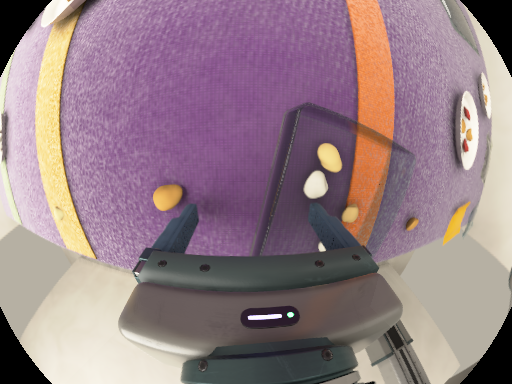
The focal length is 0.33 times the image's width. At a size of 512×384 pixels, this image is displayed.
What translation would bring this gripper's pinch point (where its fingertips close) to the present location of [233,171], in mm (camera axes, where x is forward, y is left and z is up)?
(0, 20, 40)

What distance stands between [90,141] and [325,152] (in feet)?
0.913

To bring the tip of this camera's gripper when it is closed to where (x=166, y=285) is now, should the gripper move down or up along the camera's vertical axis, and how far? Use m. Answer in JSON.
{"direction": "down", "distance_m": 0.018}

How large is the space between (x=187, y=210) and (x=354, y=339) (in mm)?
145

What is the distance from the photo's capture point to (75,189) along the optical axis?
15.4 cm

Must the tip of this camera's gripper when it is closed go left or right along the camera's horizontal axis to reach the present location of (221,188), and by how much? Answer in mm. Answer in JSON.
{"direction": "left", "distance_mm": 33}

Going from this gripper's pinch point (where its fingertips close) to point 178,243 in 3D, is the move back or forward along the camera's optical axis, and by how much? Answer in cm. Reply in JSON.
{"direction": "back", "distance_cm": 5.6}

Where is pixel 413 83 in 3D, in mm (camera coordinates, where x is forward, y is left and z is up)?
(126, -221, 152)

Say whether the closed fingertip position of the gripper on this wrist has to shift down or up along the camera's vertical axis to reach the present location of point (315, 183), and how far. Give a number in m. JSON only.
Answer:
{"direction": "up", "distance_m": 0.028}

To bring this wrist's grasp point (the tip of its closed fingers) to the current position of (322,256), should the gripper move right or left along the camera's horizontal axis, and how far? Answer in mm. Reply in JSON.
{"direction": "right", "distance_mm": 33}

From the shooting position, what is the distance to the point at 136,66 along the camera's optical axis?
0.113m

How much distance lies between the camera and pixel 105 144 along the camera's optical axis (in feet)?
0.458

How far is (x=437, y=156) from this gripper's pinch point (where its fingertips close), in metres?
0.328

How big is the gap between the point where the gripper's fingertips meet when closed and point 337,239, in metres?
0.083

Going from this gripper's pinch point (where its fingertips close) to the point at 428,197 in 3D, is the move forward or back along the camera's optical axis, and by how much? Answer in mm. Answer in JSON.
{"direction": "forward", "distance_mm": 31}

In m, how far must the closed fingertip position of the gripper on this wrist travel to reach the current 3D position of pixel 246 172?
0.040

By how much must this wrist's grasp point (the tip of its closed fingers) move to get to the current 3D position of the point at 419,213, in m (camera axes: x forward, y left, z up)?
(0.041, -0.300, -0.019)

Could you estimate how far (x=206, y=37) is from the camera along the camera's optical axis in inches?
4.37

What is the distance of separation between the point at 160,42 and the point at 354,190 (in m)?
0.271

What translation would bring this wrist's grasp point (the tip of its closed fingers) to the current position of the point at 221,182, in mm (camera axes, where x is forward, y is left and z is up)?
(3, 33, 30)
